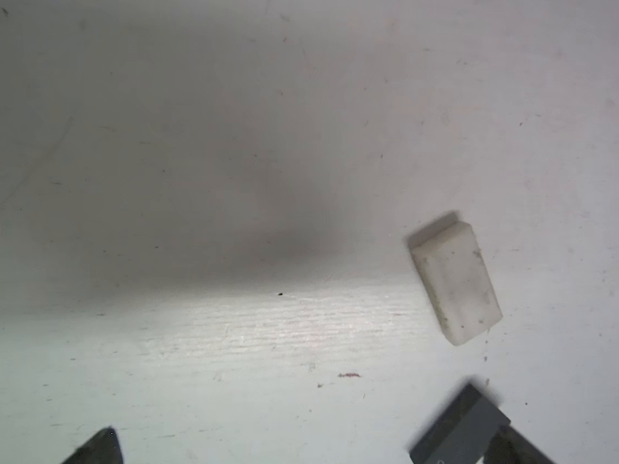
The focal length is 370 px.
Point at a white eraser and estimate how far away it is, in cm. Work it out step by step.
Position in the image: (456, 278)
Edge pixels: (432, 221), (480, 333)
Apparent size = sqrt((480 - 432)^2 + (333 - 221)^2) = 122 px
Physical size: about 4.9 cm
Distance = focal length * physical size / apparent size = 370 * 4.9 / 122 = 14.9 cm
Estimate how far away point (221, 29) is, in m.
0.12
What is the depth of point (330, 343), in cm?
15.6
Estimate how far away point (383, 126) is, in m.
0.14
